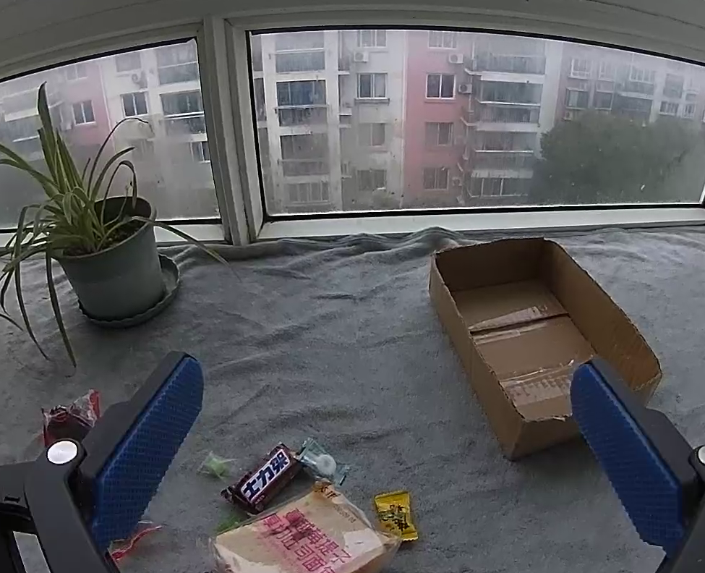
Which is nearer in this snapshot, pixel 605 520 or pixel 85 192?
pixel 605 520

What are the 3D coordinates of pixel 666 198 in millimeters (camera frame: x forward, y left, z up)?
(664, -577, 147)

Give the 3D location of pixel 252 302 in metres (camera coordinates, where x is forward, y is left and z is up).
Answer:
(0.546, 0.124, -0.021)

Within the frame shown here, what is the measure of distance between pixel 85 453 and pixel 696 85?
85.7cm

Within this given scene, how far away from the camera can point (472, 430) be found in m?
0.388

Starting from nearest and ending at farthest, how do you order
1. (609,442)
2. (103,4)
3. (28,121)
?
(609,442), (103,4), (28,121)

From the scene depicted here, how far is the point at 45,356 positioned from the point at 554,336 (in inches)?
23.33

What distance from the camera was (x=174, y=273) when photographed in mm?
580

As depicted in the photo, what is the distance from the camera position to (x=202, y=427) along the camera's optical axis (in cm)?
39.7

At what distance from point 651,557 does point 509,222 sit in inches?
20.29

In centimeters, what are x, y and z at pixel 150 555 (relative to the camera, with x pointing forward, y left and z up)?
(28.8, 16.6, -22.2)

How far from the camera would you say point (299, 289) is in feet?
1.849

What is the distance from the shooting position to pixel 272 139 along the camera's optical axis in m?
0.597

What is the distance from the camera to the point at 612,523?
0.289 metres

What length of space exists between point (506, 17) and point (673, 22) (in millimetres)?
259

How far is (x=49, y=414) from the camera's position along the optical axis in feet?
1.176

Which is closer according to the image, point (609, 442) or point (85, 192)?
point (609, 442)

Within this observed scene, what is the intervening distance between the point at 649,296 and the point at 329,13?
0.557 m

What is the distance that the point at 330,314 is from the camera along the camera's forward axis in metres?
0.525

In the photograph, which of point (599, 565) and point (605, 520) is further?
point (605, 520)

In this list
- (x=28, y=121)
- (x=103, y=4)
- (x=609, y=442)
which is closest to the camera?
(x=609, y=442)

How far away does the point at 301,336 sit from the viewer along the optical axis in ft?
1.633

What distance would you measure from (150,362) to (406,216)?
41.6 centimetres
